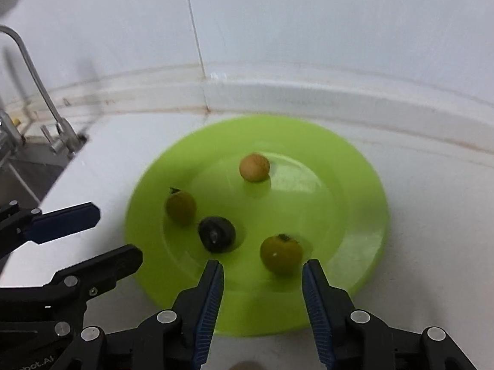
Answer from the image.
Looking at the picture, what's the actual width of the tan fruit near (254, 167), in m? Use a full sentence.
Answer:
Edge to edge, the tan fruit near (254, 167) spans 0.028 metres.
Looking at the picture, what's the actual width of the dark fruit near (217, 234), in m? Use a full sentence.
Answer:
Edge to edge, the dark fruit near (217, 234) spans 0.028 metres.
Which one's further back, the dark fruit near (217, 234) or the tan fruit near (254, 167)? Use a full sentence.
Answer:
Of the dark fruit near (217, 234) and the tan fruit near (254, 167), the one sitting further away is the tan fruit.
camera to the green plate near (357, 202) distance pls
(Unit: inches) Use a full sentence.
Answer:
The estimated depth of the green plate near (357, 202) from the camera is 8.1 inches.
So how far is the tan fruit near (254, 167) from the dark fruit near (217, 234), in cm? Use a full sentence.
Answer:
The real-world distance between the tan fruit near (254, 167) and the dark fruit near (217, 234) is approximately 7.2 centimetres.
